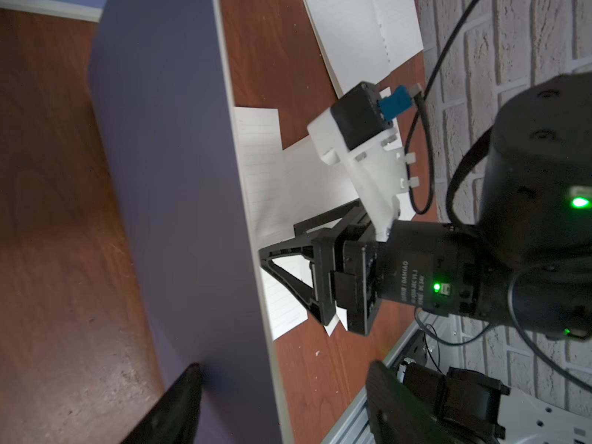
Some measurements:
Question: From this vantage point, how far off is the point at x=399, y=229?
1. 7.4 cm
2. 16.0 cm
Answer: 2.

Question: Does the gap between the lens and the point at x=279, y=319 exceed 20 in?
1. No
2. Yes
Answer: 1.

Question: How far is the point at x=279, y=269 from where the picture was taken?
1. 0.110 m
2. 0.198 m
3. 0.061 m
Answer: 2.

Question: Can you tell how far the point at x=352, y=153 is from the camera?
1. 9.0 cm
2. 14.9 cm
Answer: 2.

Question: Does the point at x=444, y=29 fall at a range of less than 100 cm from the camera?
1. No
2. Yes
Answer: 2.

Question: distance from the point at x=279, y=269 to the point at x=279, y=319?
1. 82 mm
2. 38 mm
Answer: 1.

